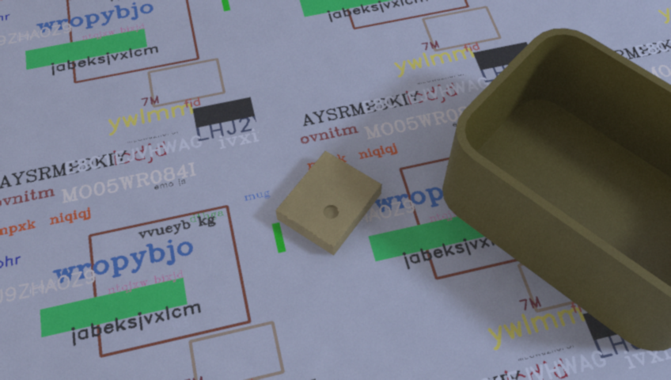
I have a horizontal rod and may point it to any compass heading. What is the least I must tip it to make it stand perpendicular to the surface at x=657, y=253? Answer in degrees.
90
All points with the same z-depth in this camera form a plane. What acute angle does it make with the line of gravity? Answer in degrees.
61
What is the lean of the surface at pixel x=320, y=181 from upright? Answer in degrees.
90
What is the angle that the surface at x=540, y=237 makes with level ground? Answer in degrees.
90
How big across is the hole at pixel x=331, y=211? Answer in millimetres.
12
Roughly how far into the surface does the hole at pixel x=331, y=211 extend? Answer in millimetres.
3
